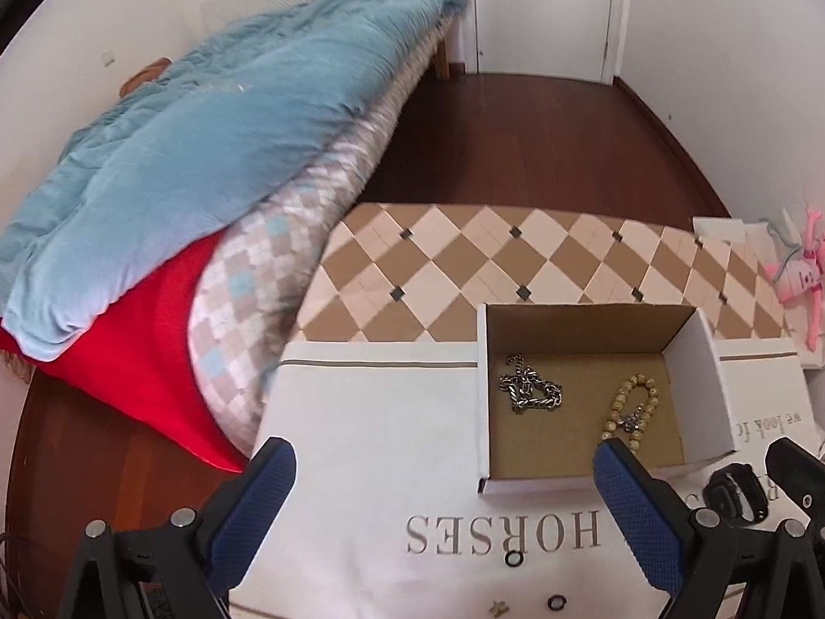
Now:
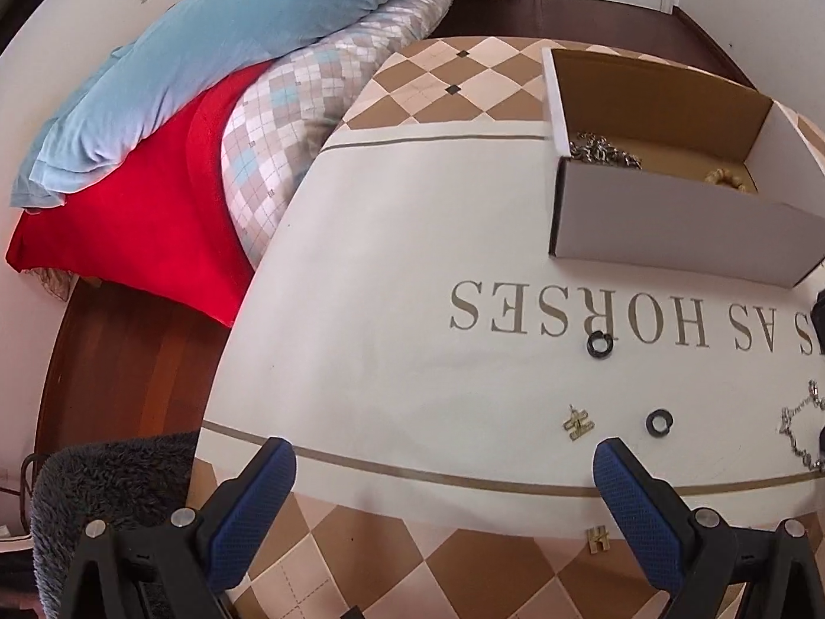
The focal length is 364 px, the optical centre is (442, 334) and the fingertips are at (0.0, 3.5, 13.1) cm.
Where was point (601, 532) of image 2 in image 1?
out of view
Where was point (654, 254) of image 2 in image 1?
[559, 489]
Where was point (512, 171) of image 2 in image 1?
[450, 400]
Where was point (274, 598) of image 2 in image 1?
out of view
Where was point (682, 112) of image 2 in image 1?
[603, 333]
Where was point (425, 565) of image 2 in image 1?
out of view
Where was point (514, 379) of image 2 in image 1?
[454, 584]
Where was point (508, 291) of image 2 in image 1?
[447, 523]
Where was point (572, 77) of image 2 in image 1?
[503, 322]
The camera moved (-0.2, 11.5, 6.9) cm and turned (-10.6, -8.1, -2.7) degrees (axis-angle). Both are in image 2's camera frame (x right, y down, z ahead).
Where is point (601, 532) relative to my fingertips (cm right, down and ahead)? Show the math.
Match in image 1: out of view, so can't triangulate
Depth by eye ≈ 13.6 cm
Right of the camera ≈ 7.2 cm
Down from the camera ≈ 9.0 cm
Offset = (right, down, depth) − fingertips = (7.2, 9.0, 13.6) − (0.0, 3.5, 13.1) = (7.2, 5.5, 0.5) cm
Between the fingers? no
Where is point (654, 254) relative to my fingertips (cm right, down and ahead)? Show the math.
Match in image 1: (559, 489)
Lens distortion: too large to triangulate
Depth by eye ≈ 16.9 cm
Right of the camera ≈ 11.5 cm
Down from the camera ≈ -4.3 cm
Offset = (right, down, depth) − fingertips = (11.5, -4.3, 16.9) − (0.0, 3.5, 13.1) = (11.5, -7.8, 3.8) cm
Between the fingers? no
